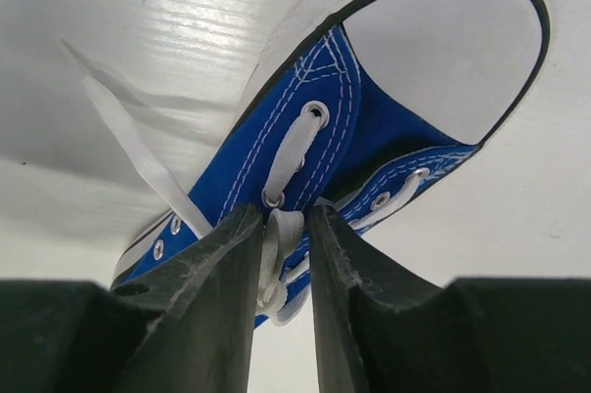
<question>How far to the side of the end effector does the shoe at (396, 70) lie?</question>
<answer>Right by 4 centimeters.</answer>
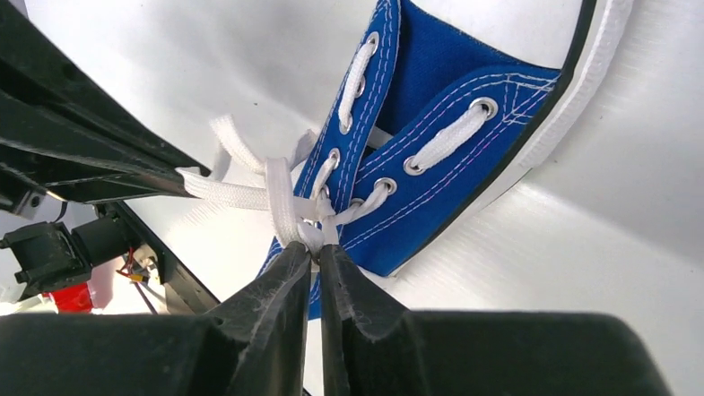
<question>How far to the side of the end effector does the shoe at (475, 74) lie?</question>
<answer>Right by 6 centimeters.</answer>
